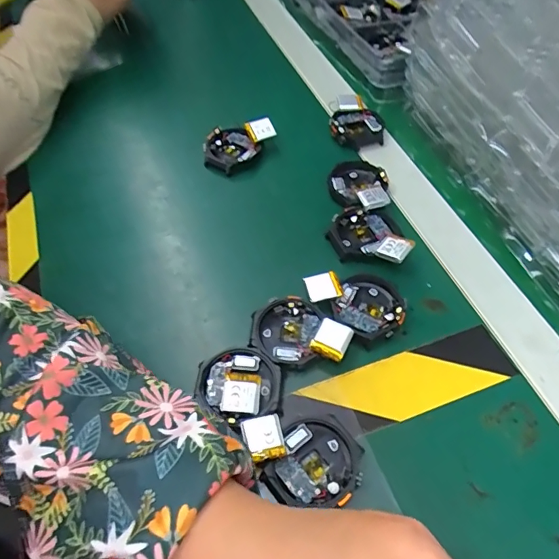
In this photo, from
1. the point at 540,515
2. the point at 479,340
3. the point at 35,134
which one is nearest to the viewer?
the point at 540,515

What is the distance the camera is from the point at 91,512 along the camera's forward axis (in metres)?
0.177

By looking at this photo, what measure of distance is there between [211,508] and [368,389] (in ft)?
0.465

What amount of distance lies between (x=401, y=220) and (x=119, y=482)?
0.268 metres

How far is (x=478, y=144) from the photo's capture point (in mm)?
367

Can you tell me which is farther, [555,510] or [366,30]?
[366,30]

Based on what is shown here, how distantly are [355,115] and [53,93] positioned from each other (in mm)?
298

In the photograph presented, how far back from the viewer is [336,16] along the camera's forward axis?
54.1 cm

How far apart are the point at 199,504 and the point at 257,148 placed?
317 mm

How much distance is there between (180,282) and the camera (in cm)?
33.1

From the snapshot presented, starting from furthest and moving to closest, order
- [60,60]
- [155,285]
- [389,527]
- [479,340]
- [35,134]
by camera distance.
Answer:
1. [60,60]
2. [35,134]
3. [155,285]
4. [479,340]
5. [389,527]

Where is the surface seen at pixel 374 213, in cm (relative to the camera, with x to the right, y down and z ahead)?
(7.6, -5.3, 35.9)

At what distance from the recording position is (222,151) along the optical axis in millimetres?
422

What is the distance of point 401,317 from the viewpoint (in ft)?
0.977

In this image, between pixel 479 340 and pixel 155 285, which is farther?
pixel 155 285

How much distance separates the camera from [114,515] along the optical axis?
0.565ft

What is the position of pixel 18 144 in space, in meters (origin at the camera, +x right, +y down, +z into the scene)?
(-0.233, -0.121, 0.401)

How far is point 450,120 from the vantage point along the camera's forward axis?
40.3cm

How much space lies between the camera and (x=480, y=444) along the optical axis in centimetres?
26.3

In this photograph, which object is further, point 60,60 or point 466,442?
point 60,60

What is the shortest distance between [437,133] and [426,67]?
0.060 metres

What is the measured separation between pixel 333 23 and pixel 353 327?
411mm

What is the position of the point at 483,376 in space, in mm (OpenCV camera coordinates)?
(131, 62, 287)
